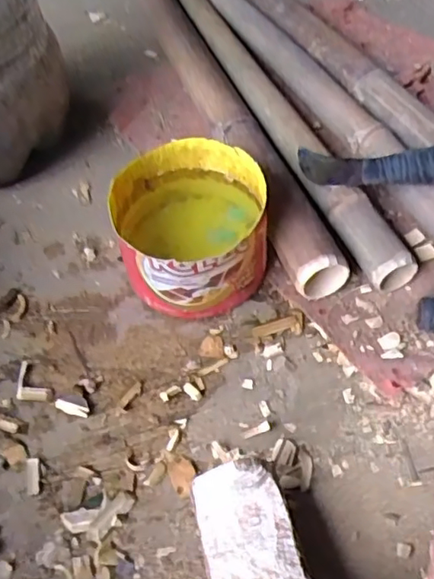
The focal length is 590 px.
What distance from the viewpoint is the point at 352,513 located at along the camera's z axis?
466 millimetres

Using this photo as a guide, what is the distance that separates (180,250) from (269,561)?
0.305 m

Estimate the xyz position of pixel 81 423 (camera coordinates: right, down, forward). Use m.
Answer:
(-0.118, 0.117, 0.524)

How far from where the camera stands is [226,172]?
60.9 cm

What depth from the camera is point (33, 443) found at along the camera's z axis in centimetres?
51.1

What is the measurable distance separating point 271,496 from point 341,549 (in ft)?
0.243

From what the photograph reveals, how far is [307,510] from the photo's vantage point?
0.468m

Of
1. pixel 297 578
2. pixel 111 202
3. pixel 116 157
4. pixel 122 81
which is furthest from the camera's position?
pixel 122 81

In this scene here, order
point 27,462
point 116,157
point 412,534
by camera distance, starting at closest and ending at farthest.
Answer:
point 412,534 → point 27,462 → point 116,157

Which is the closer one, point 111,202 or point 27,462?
point 27,462

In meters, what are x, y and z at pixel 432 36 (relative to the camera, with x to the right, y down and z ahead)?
(0.312, -0.367, 0.848)

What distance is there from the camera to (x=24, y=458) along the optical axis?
19.72 inches

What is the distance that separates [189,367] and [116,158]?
0.318 metres

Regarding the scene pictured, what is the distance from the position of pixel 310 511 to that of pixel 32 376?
0.899ft

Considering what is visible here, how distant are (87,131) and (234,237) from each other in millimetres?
309

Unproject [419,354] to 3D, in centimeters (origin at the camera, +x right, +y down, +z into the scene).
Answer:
(18.6, 6.0, 53.8)

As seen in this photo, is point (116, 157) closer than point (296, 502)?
No

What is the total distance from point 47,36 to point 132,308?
0.330 meters

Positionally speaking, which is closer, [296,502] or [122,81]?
[296,502]

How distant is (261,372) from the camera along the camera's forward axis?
0.546 m

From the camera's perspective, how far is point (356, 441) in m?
0.500

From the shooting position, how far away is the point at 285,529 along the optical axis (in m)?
0.419

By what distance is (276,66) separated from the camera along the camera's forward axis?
78.4 cm
